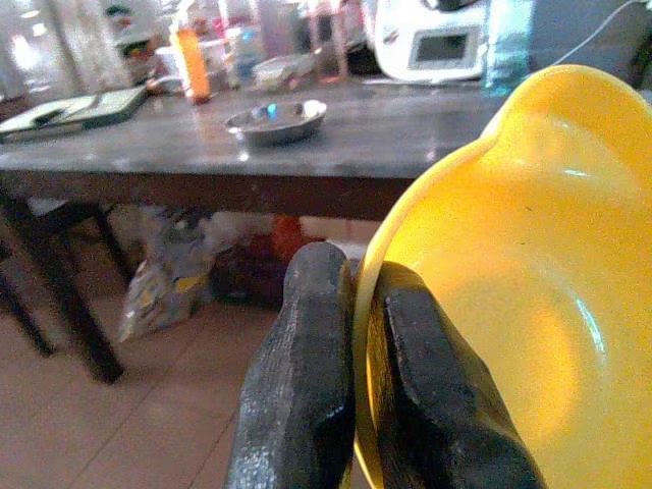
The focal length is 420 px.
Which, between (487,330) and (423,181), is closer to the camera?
(423,181)

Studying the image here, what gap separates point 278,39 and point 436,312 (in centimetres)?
117.1

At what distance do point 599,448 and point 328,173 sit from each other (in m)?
0.41

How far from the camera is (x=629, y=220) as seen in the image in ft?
0.45

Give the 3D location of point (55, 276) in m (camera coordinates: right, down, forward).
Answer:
(-0.654, 0.085, 0.984)

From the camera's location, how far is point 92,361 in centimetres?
111.9

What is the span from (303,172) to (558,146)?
0.40m

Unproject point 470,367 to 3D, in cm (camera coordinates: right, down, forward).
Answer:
(2.2, 2.0, 6.4)

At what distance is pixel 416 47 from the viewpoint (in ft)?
2.58

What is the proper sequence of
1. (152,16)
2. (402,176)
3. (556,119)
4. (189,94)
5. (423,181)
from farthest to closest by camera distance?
(152,16) > (189,94) > (402,176) > (556,119) > (423,181)

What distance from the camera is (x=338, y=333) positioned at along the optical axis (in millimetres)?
66

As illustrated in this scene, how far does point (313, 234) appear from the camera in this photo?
1158 millimetres

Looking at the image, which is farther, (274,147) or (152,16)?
(152,16)

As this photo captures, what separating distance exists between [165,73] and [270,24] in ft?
0.98

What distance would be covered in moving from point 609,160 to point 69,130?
96.7 centimetres

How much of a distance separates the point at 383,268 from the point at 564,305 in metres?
0.09

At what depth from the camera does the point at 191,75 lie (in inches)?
35.12

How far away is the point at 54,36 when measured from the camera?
1314mm

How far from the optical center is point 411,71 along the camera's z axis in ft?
2.57

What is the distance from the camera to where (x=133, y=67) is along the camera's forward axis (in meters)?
1.17

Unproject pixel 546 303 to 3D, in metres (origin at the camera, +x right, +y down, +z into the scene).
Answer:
(0.076, 0.022, 0.143)

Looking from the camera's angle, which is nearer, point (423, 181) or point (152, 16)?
point (423, 181)

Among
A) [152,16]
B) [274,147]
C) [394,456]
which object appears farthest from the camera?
[152,16]
